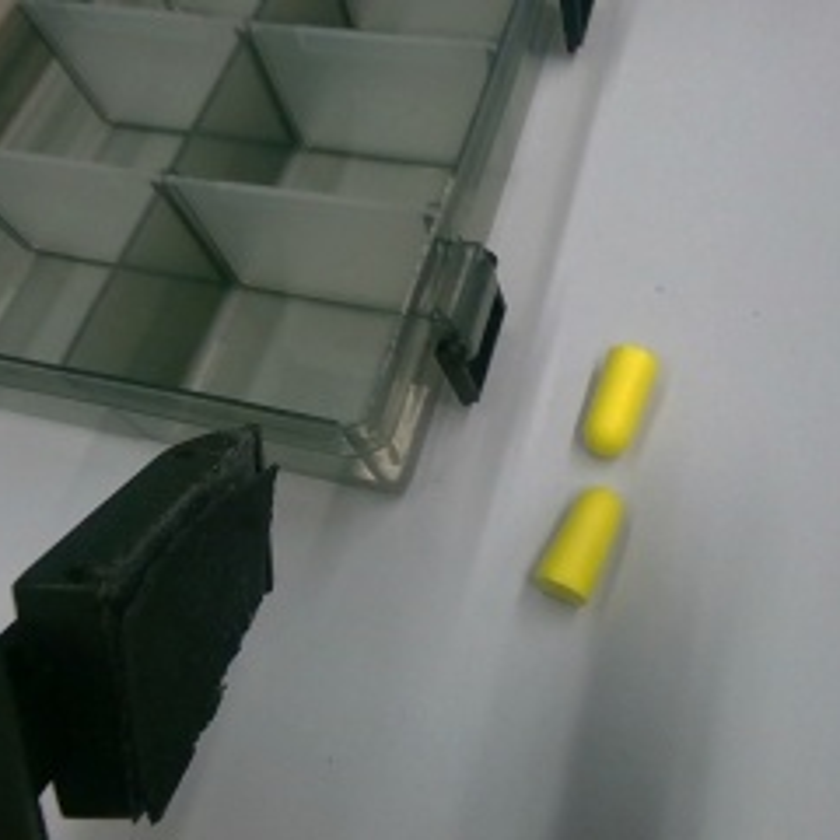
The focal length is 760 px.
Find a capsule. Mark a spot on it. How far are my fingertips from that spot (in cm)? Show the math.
Where the fingertips would meet: pixel (565, 470), depth ≈ 11.4 cm
Capsule: pixel (575, 561), depth ≈ 15.6 cm
Ahead = object depth - fingertip depth = 15.6 - 11.4 = 4.2 cm
Right of the fingertips ≈ 0.6 cm
Down from the fingertips ≈ 2.2 cm
Total distance = sqrt(ahead^2 + right^2 + down^2) = sqrt(4.2^2 + 0.6^2 + 2.2^2) = 4.8 cm
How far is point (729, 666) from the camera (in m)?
0.157
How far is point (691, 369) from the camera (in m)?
0.184
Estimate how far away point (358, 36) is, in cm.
18.0
